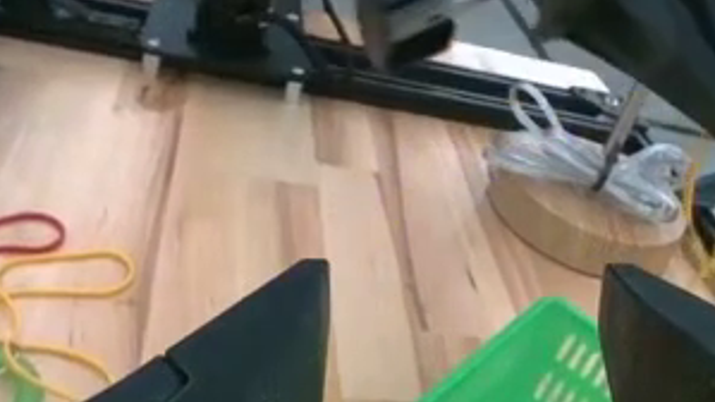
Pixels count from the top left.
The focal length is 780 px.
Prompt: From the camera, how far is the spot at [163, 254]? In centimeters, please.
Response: roughly 42 centimeters

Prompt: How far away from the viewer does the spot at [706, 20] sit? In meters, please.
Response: roughly 0.23 meters

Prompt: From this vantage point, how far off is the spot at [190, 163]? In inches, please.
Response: roughly 20 inches

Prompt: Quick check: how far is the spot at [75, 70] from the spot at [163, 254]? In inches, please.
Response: roughly 8 inches

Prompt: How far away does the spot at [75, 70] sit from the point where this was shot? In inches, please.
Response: roughly 22 inches

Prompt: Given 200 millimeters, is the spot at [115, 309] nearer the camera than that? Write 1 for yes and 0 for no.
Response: 0

